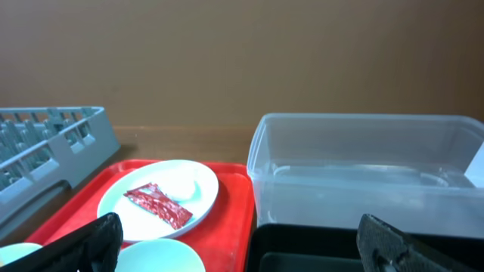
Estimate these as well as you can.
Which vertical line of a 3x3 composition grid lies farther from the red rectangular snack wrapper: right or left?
right
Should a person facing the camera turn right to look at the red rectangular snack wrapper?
yes
